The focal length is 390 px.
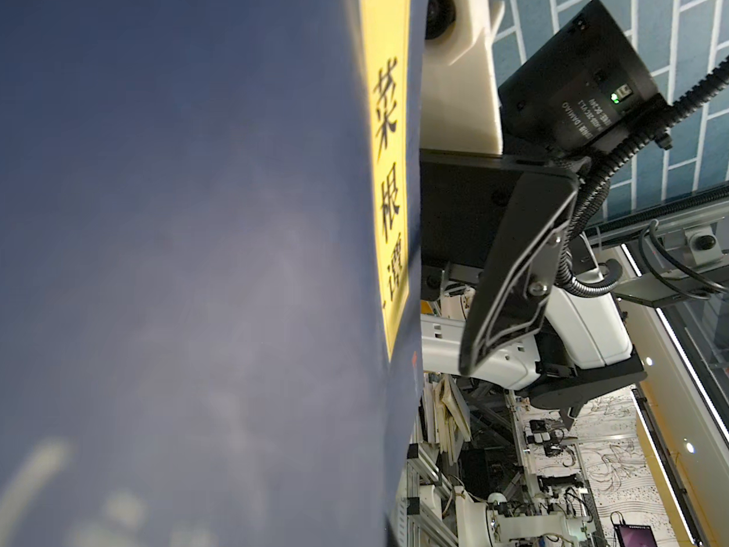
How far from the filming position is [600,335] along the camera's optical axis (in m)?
0.358

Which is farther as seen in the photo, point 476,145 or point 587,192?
point 587,192

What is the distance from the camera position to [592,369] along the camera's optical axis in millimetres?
402

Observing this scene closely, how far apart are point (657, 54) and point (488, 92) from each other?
0.543 metres

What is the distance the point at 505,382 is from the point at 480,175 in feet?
1.105

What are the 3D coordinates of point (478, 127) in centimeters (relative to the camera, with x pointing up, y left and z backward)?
(5.1, -4.3, -15.5)

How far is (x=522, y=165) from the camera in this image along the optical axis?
0.525 feet

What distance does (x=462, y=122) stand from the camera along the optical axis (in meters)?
0.154

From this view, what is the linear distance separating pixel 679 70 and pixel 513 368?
436 mm

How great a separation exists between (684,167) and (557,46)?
1.931ft

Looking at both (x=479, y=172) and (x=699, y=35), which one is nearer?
(x=479, y=172)

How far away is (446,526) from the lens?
874 millimetres

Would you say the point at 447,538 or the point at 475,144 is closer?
the point at 475,144

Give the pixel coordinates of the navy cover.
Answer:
[101,215]

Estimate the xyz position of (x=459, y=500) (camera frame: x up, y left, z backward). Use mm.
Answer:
(-535, -237, -974)

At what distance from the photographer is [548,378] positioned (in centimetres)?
42.6

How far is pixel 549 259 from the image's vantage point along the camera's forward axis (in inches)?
6.37

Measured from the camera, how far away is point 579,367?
1.335ft
